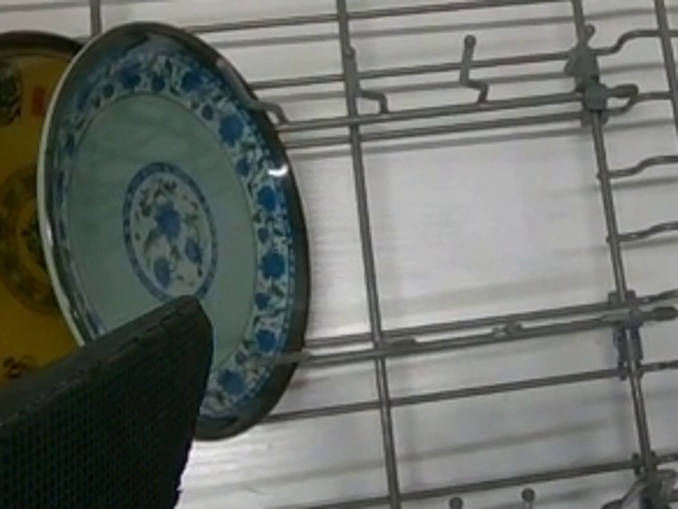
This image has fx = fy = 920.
real distance the spot at (x=121, y=17) to the spot at (x=228, y=463) = 21 centimetres
sensor-to-spot at (x=542, y=391) distance = 41 centimetres
the spot at (x=156, y=321) z-depth = 14 centimetres
estimated depth of the spot at (x=75, y=252) = 30 centimetres
farthest of the spot at (x=159, y=419) and the spot at (x=514, y=45) = The spot at (x=514, y=45)
distance camera to the spot at (x=228, y=463) = 41 centimetres
